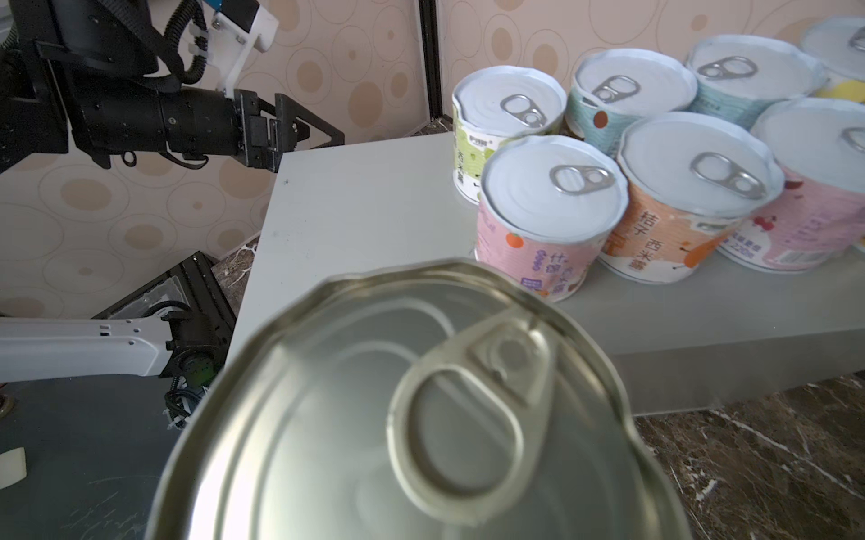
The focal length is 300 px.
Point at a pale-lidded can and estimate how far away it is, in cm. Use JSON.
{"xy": [554, 197], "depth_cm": 15.6}
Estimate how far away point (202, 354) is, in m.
0.452
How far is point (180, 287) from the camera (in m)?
0.659
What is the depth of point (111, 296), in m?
0.647
